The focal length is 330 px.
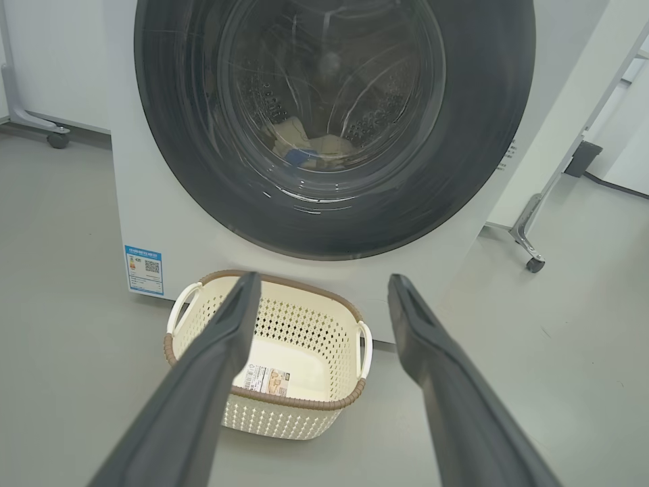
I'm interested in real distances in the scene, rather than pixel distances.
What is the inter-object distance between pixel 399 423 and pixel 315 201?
411 mm

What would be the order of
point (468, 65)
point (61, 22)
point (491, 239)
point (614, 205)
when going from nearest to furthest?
point (468, 65) → point (61, 22) → point (491, 239) → point (614, 205)

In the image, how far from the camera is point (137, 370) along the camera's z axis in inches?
21.64

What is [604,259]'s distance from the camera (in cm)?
145.5

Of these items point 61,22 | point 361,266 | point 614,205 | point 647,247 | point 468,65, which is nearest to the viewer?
point 468,65

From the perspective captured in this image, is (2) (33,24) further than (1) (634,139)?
No

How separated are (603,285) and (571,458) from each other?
908mm

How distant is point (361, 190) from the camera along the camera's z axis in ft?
1.69

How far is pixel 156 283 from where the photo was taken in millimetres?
626

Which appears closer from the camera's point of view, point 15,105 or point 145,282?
point 145,282

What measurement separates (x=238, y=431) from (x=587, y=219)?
222.2 centimetres

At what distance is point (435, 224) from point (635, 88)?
3.42 metres

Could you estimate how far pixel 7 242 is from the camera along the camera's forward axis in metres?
0.71

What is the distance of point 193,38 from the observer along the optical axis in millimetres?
395

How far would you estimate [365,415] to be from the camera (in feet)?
1.90

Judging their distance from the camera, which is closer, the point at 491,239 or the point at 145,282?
the point at 145,282

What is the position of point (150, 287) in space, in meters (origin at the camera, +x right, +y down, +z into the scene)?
(-0.333, 0.086, 0.633)

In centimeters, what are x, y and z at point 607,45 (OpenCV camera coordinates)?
(85.9, -60.1, 95.4)

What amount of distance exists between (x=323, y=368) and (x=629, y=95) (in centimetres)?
355.3

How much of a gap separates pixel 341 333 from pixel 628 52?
1.23 meters

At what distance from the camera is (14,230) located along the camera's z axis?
744 millimetres

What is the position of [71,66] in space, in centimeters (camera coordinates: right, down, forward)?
(-81.0, -56.7, 101.5)

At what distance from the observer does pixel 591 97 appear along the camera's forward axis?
1.04 metres
